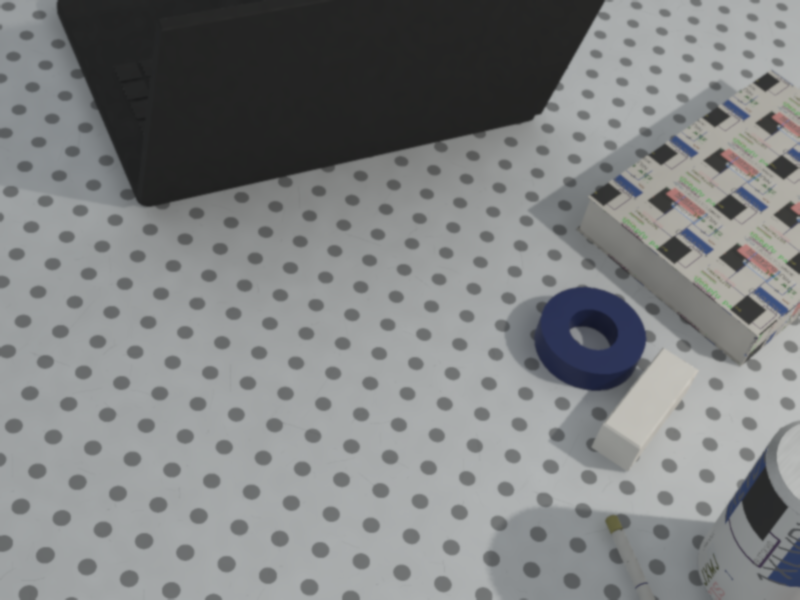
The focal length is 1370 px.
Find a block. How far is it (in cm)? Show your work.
Position in the image: (644, 409)
Opposite edges: (607, 457), (681, 359)
Size in the image = √((681 − 607)² + (457 − 359)²) = 123 px
Physical size ≈ 8.0 cm
Distance = focal length × physical size / size in the image = 1370 × 8.0 / 123 = 89.1 cm
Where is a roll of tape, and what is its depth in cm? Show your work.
Position in the image: (580, 358)
Opposite edges: (540, 319), (639, 358)
Size in the image = √((639 − 540)² + (358 − 319)²) = 106 px
Physical size ≈ 6.7 cm
Distance = focal length × physical size / size in the image = 1370 × 6.7 / 106 = 86.6 cm
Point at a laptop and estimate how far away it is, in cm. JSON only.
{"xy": [308, 80], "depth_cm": 83.5}
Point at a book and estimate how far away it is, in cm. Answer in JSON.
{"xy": [715, 219], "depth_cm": 92.5}
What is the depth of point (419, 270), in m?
0.905
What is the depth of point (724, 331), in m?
0.892
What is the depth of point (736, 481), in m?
0.839
